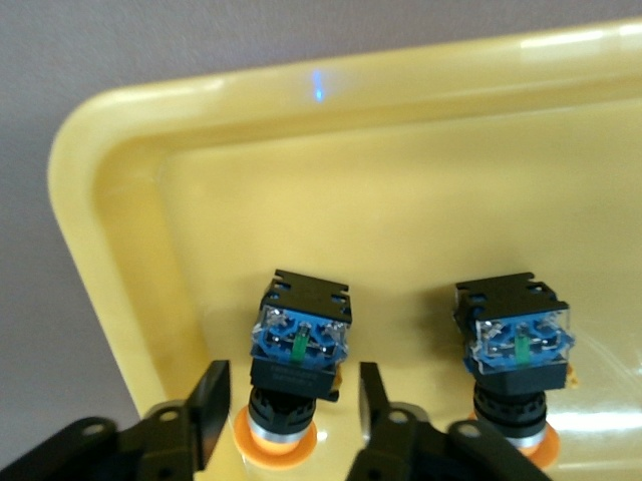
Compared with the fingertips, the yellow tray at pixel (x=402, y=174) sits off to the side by 4.1 cm to the right.
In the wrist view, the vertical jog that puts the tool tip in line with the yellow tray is 8.7 cm up.
